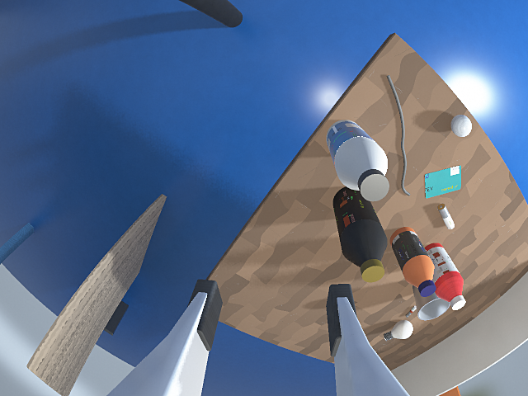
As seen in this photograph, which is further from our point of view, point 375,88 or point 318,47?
point 318,47

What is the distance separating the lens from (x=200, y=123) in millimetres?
1182

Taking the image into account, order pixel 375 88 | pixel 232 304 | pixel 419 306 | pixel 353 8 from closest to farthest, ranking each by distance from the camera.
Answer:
pixel 375 88, pixel 419 306, pixel 232 304, pixel 353 8

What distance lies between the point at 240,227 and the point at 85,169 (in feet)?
3.734

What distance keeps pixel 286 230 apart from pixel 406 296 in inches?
15.11

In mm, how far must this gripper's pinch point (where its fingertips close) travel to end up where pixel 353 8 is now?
1178

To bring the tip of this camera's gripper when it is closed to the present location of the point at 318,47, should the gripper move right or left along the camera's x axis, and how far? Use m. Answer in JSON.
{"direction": "right", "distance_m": 0.216}

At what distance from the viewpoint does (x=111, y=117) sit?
1220 millimetres

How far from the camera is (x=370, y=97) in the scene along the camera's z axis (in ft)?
1.180

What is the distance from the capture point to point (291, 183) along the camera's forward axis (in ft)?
1.482

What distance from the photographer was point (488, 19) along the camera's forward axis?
0.664 meters

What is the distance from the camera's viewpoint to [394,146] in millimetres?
391

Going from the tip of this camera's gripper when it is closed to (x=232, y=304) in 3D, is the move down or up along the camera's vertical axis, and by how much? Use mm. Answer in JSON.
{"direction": "down", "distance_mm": 237}

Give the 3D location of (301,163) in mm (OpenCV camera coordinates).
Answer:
(63, -61, 431)

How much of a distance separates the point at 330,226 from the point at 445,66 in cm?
105.6

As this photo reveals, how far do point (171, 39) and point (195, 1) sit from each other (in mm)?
565

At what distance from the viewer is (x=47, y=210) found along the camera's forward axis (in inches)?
66.54

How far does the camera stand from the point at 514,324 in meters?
0.429

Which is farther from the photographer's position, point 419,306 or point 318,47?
point 318,47

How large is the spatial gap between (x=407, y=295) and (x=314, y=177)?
42.0cm

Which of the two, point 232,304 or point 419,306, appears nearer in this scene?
point 419,306

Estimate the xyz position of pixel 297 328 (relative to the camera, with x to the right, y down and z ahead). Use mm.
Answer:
(90, 376, 659)

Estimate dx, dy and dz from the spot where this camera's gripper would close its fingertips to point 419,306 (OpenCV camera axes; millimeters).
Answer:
(345, 200, 336)

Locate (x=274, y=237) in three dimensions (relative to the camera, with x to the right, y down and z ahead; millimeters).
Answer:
(21, 80, 513)

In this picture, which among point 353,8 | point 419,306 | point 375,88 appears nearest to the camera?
point 375,88

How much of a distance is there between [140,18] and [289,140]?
1018mm

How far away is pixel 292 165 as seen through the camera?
43.6cm
